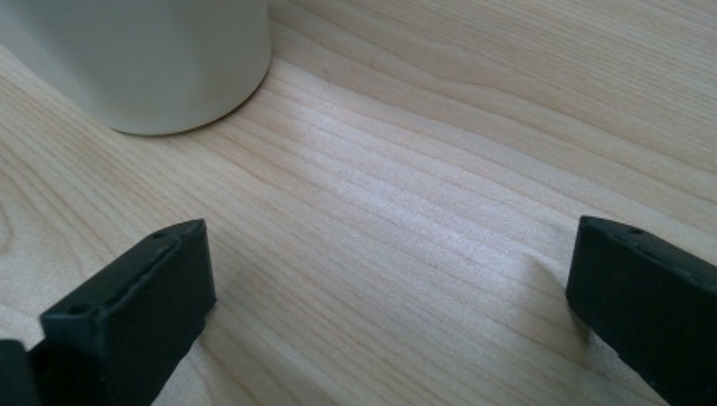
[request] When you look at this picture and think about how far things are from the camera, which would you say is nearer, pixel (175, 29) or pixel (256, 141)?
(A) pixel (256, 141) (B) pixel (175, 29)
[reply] (B)
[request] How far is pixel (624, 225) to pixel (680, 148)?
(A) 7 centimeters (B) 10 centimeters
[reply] (A)
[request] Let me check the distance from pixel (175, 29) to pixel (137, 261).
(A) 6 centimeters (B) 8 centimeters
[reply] (A)
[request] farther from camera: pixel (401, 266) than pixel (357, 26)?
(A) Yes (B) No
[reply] (B)
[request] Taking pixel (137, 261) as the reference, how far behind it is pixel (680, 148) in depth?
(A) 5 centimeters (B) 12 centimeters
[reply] (A)
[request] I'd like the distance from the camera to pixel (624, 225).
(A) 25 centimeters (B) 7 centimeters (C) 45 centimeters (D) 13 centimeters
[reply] (B)
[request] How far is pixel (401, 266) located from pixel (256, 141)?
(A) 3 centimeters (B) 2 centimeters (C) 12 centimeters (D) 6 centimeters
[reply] (D)
